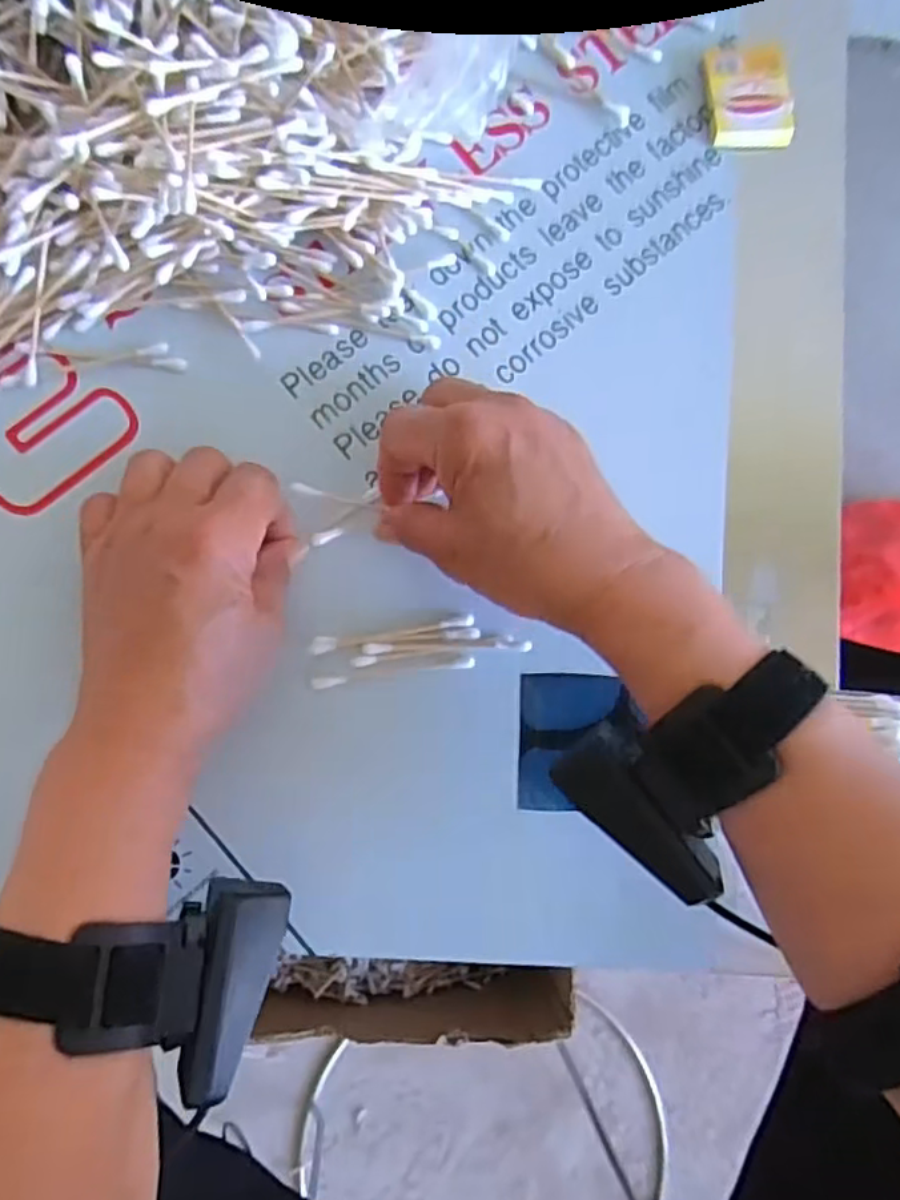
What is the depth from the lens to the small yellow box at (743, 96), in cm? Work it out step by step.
Edge pixels: (748, 43), (748, 151)
Physical span across the view ≈ 5.3 cm
Span in pixels = 151 - 43 = 108 px
Focal length ≈ 790 px
Depth = focal length * physical span / span in pixels = 790 * 5.3 / 108 = 38.8 cm
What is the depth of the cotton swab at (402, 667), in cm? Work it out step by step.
Edge pixels: (310, 682), (474, 659)
Physical span across the view ≈ 7.3 cm
Span in pixels = sqrt((474 - 310)^2 + (682 - 659)^2) = 166 px
Depth = focal length * physical span / span in pixels = 790 * 7.3 / 166 = 34.7 cm
